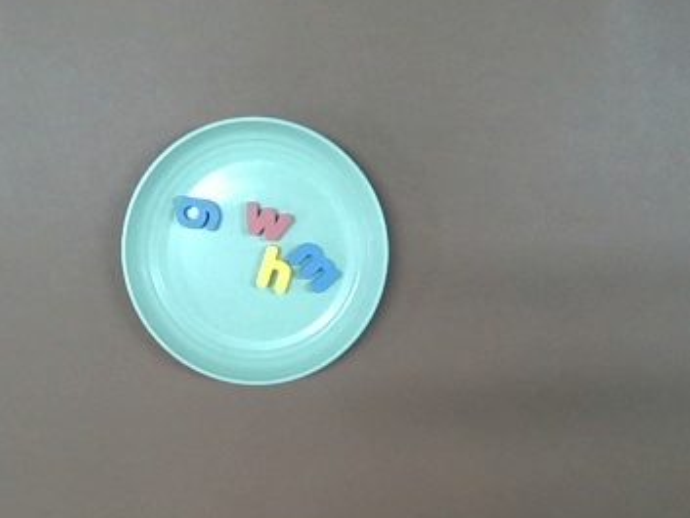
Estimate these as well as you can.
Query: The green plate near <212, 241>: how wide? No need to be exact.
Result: Maybe 20 centimetres.
